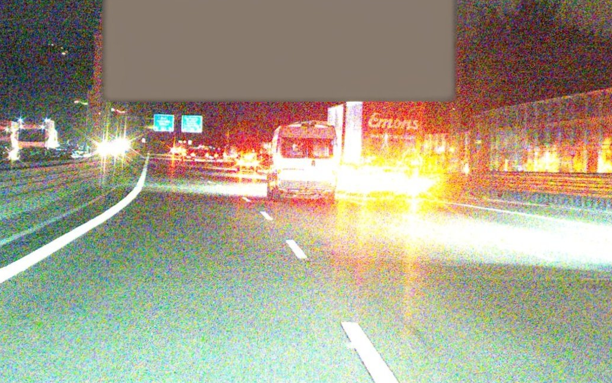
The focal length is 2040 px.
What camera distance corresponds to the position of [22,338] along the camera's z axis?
652 inches

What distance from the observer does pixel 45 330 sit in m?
17.2

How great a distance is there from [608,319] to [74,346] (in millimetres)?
5710

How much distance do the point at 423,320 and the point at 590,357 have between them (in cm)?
340

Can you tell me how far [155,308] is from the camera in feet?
65.5

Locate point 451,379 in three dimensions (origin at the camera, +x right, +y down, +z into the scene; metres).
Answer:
(0.99, 1.27, 13.90)

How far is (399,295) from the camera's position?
22176 mm

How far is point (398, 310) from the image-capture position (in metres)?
20.1

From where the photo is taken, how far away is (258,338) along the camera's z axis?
1680cm

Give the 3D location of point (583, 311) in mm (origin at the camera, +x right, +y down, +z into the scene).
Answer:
(2747, 1181, 20128)

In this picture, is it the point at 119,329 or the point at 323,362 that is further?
the point at 119,329

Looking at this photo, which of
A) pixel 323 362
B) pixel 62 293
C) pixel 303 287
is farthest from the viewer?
pixel 303 287

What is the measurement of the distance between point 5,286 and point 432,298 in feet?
15.7

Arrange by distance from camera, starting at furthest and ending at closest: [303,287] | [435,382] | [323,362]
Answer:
[303,287] → [323,362] → [435,382]

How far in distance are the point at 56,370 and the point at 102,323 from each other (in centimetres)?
392

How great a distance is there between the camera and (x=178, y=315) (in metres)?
19.1

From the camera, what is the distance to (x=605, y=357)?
15489 mm

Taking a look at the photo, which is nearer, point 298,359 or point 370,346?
point 298,359

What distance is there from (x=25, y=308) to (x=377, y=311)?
11.2 ft

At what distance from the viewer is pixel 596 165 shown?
246 ft

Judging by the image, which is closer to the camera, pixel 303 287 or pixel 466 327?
pixel 466 327

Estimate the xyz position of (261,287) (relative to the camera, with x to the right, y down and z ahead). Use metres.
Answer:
(-0.51, 1.08, 23.19)

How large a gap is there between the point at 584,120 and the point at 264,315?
5931 cm
